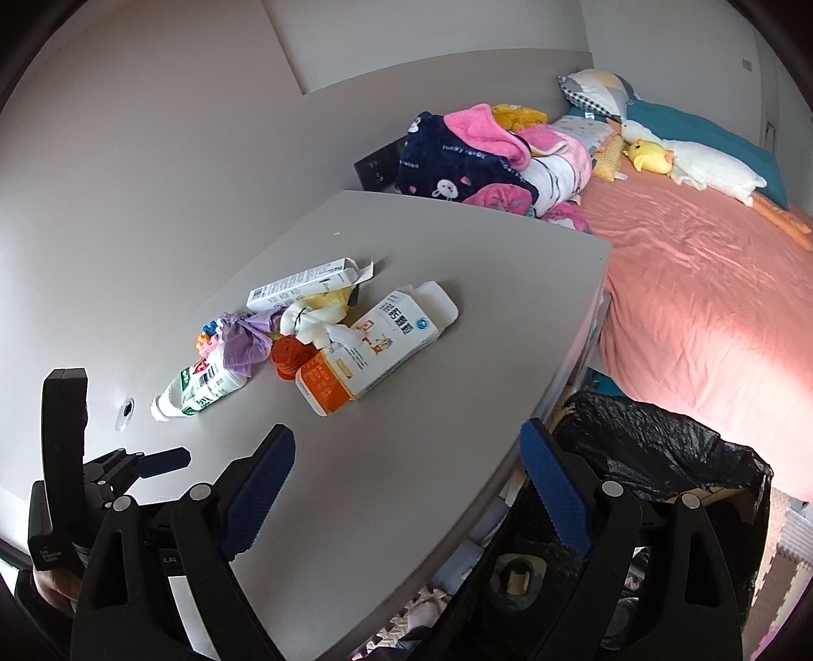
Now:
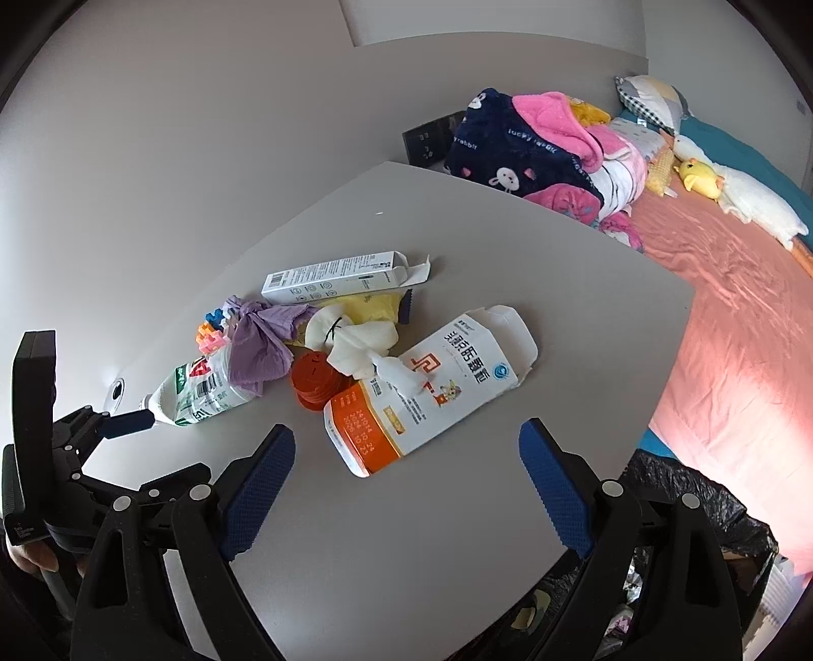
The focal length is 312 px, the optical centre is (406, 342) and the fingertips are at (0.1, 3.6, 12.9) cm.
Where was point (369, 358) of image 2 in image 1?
[323, 329]
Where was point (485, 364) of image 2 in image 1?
[408, 320]
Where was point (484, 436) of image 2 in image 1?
[418, 377]
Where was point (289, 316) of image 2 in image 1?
[267, 315]
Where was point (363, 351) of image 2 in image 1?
[319, 324]
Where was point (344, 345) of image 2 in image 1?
[305, 323]
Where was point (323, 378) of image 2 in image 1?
[294, 351]
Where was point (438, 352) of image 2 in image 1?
[373, 316]
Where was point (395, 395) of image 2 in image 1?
[343, 350]
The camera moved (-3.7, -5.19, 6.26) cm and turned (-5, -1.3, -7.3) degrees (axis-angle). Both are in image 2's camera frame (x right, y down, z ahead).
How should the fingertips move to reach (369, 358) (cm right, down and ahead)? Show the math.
Match in image 1: (323, 329)
Lens distortion: small
Corrected for the turn = (323, 329) rotated by (5, 1.3, 7.3) degrees = (334, 292)
Shift in y = 292 - 358 = -66 px
Pixels from centre = 292 - 342 = -50 px
Depth = (focal length * move down - pixels from centre * move ahead) / shift = (312 * (-5.19) - (-50) * 6.26) / (-66) = (-1619.28 - (-313)) / (-66) = -1306.28 / (-66) = 19.8 cm
Right of the camera = (x - centre x) * depth / focal length = (369 - 406) * 19.8 / 312 = -2.3 cm
Down from the camera = (y - centre y) * depth / focal length = (358 - 342) * 19.8 / 312 = 1.0 cm
From the fingertips = (right, down, depth) - fingertips = (-2.3, 1.0, 19.8) - (0.1, 3.6, 12.9) = (-2.4, -2.6, 6.9) cm
Between the fingers? no
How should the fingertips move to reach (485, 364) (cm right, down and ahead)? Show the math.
Match in image 1: (408, 320)
Lens distortion: small
Corrected for the turn = (408, 320) rotated by (5, 1.3, 7.3) degrees = (420, 293)
Shift in y = 293 - 364 = -71 px
Pixels from centre = 293 - 342 = -49 px
Depth = (focal length * move down - pixels from centre * move ahead) / shift = (312 * (-5.19) - (-49) * 6.26) / (-71) = (-1619.28 - (-306.74)) / (-71) = -1312.54 / (-71) = 18.5 cm
Right of the camera: about 4.8 cm
Down from the camera: about 1.4 cm
From the fingertips = (right, down, depth) - fingertips = (4.8, 1.4, 18.5) - (0.1, 3.6, 12.9) = (4.7, -2.2, 5.6) cm
Between the fingers? no
